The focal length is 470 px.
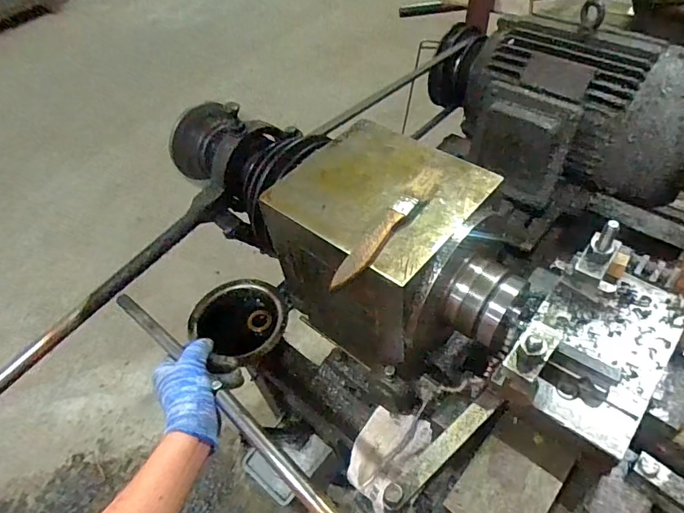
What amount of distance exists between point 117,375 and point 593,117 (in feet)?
4.997

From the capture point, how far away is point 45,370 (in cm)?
143.5

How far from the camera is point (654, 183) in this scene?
553mm

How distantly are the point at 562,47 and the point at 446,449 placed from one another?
50.3cm

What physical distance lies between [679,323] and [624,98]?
0.280 m

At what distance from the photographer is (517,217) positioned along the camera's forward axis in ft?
2.152

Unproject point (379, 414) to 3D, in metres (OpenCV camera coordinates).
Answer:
(0.047, 0.195, 0.577)

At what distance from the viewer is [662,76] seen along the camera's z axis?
52.1 centimetres

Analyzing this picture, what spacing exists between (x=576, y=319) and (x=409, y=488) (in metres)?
0.216

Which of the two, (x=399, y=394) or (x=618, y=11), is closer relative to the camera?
(x=399, y=394)

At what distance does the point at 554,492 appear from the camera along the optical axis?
0.376m

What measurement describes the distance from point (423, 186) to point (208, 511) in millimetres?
1169

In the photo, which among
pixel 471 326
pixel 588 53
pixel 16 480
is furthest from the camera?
pixel 16 480

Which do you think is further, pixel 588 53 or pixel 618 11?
pixel 618 11

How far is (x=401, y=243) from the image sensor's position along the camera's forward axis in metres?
0.384

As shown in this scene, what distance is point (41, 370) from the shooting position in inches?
56.23

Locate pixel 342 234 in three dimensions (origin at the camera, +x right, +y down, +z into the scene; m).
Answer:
(0.001, -0.019, 0.402)

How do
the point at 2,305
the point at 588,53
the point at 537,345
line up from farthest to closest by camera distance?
the point at 588,53, the point at 2,305, the point at 537,345

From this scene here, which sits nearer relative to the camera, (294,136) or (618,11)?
(294,136)

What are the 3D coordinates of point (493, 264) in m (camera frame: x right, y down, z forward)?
(0.137, 0.007, 0.416)

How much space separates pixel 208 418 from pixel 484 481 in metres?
0.266

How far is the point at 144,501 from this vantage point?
1.309 feet

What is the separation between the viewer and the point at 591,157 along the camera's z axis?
0.581 metres
